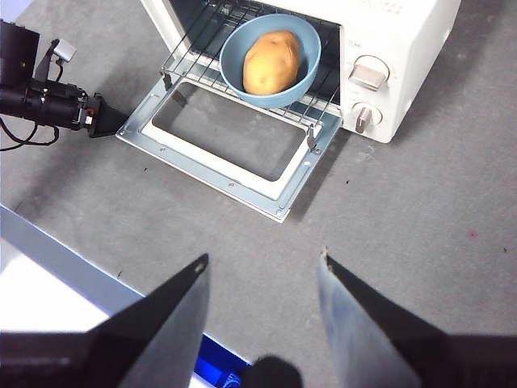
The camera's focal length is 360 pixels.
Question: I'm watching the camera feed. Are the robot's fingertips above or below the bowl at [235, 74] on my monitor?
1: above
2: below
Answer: 2

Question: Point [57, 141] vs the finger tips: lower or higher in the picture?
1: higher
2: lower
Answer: 1

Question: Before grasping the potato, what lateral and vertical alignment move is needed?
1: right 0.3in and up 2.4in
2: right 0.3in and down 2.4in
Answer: 1

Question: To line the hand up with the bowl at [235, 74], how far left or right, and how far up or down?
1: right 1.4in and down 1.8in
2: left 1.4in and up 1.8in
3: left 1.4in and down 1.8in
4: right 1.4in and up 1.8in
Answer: 2

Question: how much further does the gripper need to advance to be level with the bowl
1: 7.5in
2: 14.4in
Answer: 2

